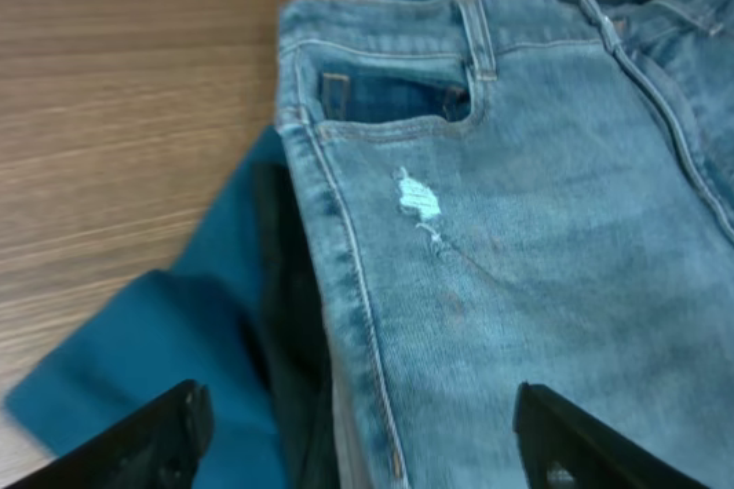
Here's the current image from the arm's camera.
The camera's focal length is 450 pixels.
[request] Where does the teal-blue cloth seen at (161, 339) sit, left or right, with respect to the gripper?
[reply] left
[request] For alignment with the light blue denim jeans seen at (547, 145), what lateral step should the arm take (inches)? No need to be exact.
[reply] right: 4 inches
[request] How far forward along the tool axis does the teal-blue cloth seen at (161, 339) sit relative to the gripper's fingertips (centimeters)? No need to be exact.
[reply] 6 centimeters
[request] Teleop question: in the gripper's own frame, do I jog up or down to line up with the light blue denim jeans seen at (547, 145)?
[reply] up
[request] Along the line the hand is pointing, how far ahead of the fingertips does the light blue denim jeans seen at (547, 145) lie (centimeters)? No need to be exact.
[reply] 15 centimeters
